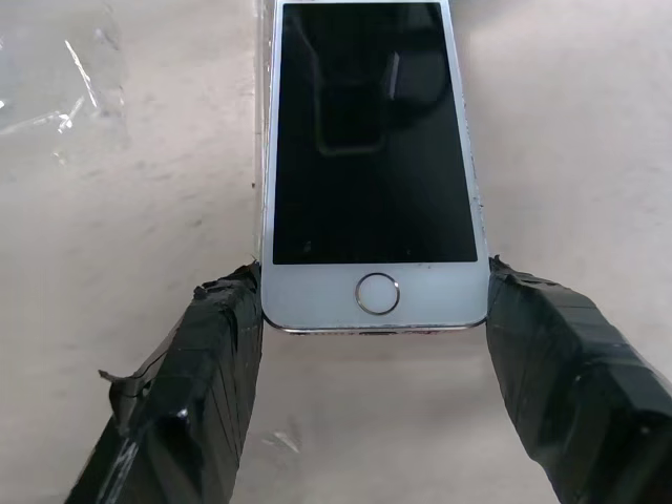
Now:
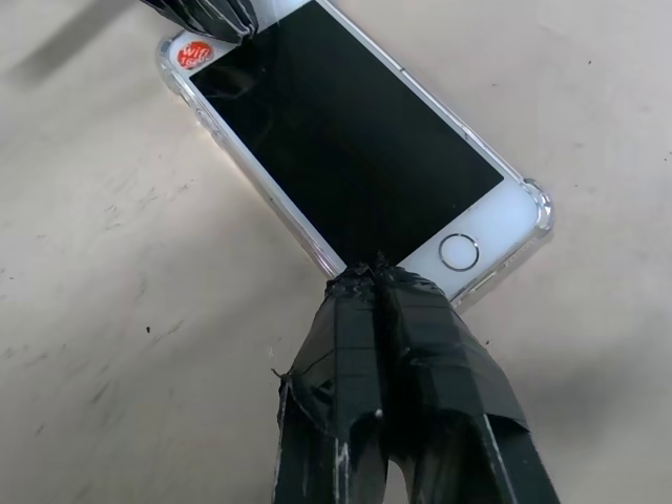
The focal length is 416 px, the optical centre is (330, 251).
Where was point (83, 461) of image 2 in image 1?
[175, 286]
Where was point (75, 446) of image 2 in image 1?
[172, 273]
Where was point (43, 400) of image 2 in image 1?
[158, 232]
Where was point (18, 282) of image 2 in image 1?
[162, 139]
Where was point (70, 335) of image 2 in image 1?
[191, 193]
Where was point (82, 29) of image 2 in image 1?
out of view
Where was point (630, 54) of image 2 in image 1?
out of view
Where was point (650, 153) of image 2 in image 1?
out of view
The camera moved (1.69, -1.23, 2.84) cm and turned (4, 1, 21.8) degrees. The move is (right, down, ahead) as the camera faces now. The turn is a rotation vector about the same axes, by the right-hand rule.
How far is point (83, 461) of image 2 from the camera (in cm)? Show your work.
In image 1: (175, 286)
Lens distortion: small
Without the rotation = (175, 286) rotated by (-4, -1, -21.8) degrees = (195, 373)
Shift in x = 195 - 83 = 112 px
Pixels from centre = 195 - 330 = -135 px
Depth = (focal length · move right - pixels from centre · move ahead) / shift = (416 · 1.69 - (-135) · 2.84) / 112 = (703.04 - (-383.4)) / 112 = 1086.44 / 112 = 9.7 cm
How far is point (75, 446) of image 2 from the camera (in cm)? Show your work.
In image 1: (172, 273)
Lens distortion: small
Without the rotation = (172, 273) rotated by (-4, -1, -21.8) degrees = (187, 362)
Shift in x = 187 - 75 = 112 px
Pixels from centre = 187 - 330 = -143 px
Depth = (focal length · move right - pixels from centre · move ahead) / shift = (416 · 1.69 - (-143) · 2.84) / 112 = (703.04 - (-406.12)) / 112 = 1109.16 / 112 = 9.9 cm
